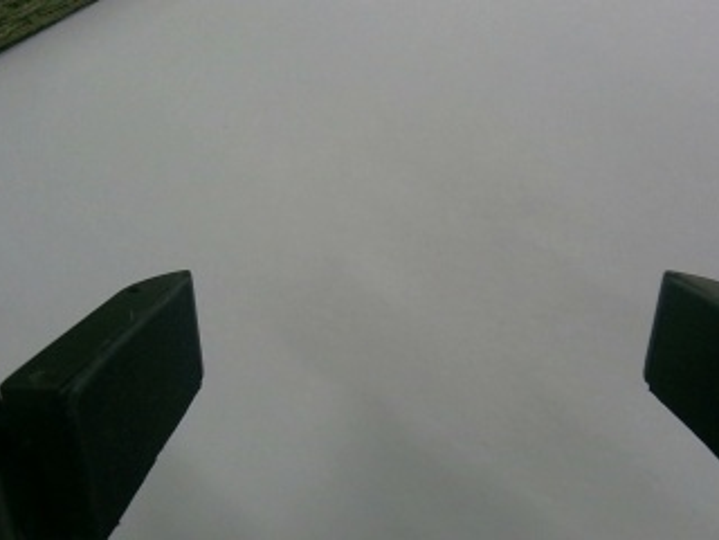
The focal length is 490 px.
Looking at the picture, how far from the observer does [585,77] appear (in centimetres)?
26.5

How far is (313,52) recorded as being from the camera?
307 millimetres

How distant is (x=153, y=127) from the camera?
0.290m

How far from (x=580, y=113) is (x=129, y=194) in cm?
24.3

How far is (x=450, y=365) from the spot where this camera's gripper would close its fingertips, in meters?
0.089

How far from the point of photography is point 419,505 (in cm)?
16.8

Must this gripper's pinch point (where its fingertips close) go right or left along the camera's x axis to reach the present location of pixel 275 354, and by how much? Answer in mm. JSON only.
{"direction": "left", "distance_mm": 48}

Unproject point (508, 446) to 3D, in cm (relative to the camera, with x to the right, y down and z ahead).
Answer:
(5.4, 6.4, 17.4)

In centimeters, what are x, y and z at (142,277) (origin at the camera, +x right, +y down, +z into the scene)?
(-10.3, 0.4, 23.5)

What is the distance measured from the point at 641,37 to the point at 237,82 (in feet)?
0.790

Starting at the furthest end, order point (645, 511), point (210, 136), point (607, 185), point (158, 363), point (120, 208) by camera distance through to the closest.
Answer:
1. point (210, 136)
2. point (120, 208)
3. point (607, 185)
4. point (645, 511)
5. point (158, 363)

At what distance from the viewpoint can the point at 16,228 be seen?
0.262m

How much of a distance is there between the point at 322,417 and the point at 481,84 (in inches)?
7.89

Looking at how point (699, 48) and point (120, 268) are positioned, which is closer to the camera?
point (120, 268)

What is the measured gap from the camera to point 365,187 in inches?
9.64

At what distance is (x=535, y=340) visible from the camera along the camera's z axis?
193 mm

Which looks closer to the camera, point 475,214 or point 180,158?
point 475,214

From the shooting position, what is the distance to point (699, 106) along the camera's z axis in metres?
0.243

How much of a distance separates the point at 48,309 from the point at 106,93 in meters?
0.153

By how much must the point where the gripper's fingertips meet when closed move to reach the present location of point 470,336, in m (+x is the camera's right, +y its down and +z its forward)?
(0.032, 0.021, 0.085)

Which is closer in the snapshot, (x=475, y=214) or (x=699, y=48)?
(x=475, y=214)

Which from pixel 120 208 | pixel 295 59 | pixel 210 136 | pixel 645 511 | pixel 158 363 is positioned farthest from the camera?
pixel 295 59

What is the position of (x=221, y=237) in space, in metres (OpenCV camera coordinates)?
(-0.067, -0.016, 0.241)

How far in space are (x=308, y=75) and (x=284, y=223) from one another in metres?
0.111

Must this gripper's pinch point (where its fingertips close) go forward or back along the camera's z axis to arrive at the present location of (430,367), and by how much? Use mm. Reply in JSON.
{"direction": "forward", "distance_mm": 81}

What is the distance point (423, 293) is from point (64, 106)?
10.25 inches

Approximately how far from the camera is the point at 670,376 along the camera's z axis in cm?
8.6
